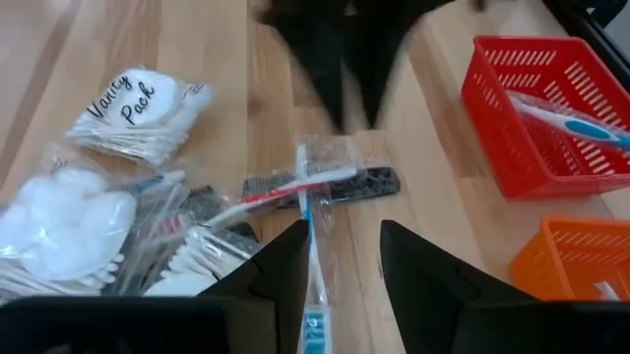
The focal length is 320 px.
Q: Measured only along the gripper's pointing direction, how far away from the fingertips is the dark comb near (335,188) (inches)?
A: 6
